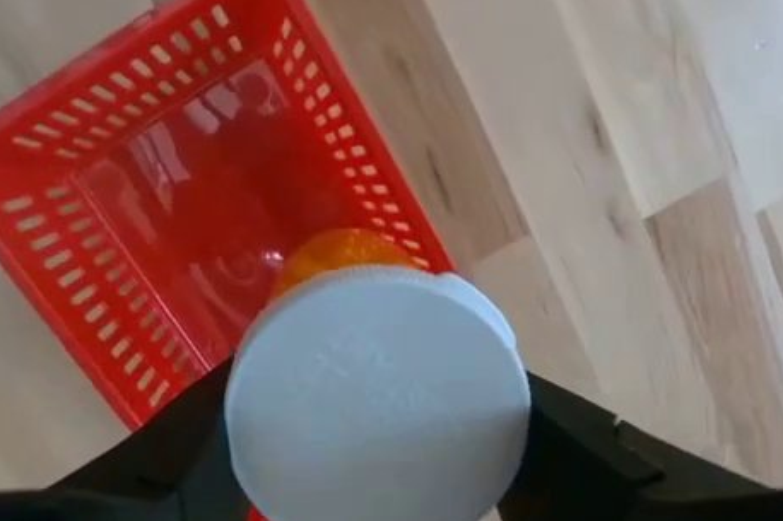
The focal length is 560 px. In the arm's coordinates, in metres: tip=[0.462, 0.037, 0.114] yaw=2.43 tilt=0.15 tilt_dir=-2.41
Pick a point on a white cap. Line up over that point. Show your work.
White cap: at (376, 407)
Where the gripper would land: (372, 372)
Error right in the picture ~ -0.003 m
Error up in the picture ~ 0.008 m, ignoring height (the point only appears below the landing spot because of the viewpoint)
Picture right, in the arm's axes = (cos(yaw), sin(yaw)) = (cos(2.43), sin(2.43)) = (-0.757, 0.653)
Picture up, in the arm's axes = (-sin(yaw), cos(yaw)) = (-0.653, -0.757)
Move = error right * picture right + error up * picture up = -0.003 * (-0.757, 0.653) + 0.008 * (-0.653, -0.757) = (-0.003, -0.008) m
Target = tip + move = (0.462, 0.037) + (-0.003, -0.008) = (0.459, 0.029) m
Distance to move = sqrt((-0.003)**2 + (-0.008)**2) = 0.009 m
Lined up to begin with (within 0.02 m)? 0.009 < 0.02, so yes
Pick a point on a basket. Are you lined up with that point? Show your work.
Basket: at (142, 183)
Where the gripper would land: (372, 372)
Error right in the picture ~ -0.076 m
Error up in the picture ~ 0.033 m
Picture right, in the arm's axes = (cos(yaw), sin(yaw)) = (cos(2.43), sin(2.43)) = (-0.757, 0.653)
Picture up, in the arm's axes = (-sin(yaw), cos(yaw)) = (-0.653, -0.757)
Move = error right * picture right + error up * picture up = -0.076 * (-0.757, 0.653) + 0.033 * (-0.653, -0.757) = (0.036, -0.075) m
Target = tip + move = (0.462, 0.037) + (0.036, -0.075) = (0.498, -0.038) m
Distance to move = sqrt(0.036**2 + (-0.075)**2) = 0.083 m
Lined up (within 0.02 m)? 0.083 >= 0.02, so no
